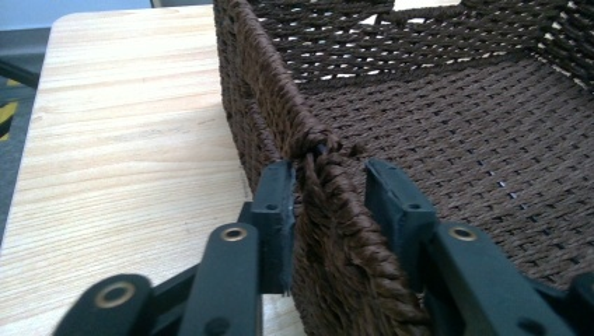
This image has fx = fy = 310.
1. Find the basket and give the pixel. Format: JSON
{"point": [420, 105]}
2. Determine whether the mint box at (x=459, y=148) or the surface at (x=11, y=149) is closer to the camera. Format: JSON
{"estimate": null}
